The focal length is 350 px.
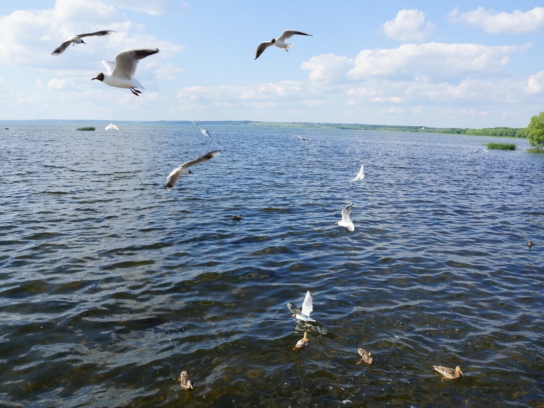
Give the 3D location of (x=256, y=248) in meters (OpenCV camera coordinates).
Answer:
(-0.60, 1.69, 13.27)

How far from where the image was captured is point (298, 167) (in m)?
38.1

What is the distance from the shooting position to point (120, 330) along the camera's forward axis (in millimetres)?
8068

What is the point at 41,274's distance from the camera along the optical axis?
34.2 ft

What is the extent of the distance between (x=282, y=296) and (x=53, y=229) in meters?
10.5

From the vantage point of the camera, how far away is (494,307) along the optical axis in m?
9.63

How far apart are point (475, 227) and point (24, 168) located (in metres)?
33.6

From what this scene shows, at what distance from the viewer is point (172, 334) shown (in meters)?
8.03

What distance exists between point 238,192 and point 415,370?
17.7m

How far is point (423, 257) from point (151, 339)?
965cm

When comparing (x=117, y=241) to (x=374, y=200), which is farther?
(x=374, y=200)

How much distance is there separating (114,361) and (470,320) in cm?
842

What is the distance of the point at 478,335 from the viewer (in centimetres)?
828

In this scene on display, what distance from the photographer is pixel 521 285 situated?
1096 centimetres

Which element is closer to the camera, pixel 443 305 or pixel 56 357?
pixel 56 357

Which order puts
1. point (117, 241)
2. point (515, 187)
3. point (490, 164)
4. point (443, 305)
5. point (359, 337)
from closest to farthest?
point (359, 337) < point (443, 305) < point (117, 241) < point (515, 187) < point (490, 164)

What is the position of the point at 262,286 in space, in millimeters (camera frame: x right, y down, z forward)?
(-289, 2447, 10356)

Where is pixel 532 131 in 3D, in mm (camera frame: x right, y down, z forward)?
(51195, -14307, 69854)

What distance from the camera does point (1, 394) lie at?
6.11 m

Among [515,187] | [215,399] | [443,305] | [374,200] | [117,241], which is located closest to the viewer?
[215,399]

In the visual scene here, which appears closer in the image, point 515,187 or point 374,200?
point 374,200

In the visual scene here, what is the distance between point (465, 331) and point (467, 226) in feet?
32.9

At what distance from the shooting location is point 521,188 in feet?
93.1
